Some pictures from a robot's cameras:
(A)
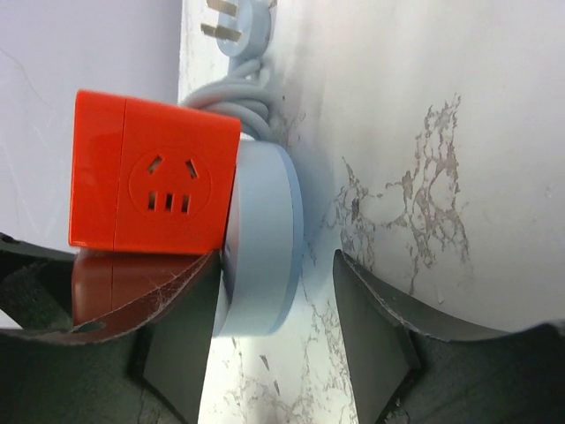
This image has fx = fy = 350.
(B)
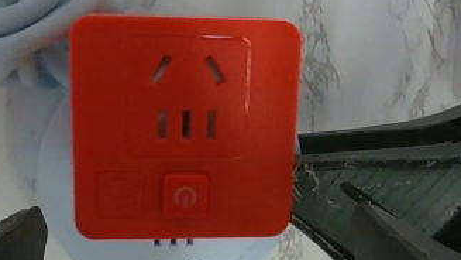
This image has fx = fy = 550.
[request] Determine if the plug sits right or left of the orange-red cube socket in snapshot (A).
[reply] right
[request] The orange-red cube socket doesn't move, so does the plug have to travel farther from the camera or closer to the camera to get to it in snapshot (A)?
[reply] closer
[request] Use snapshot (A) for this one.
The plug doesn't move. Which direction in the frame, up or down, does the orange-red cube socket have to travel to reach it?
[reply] up
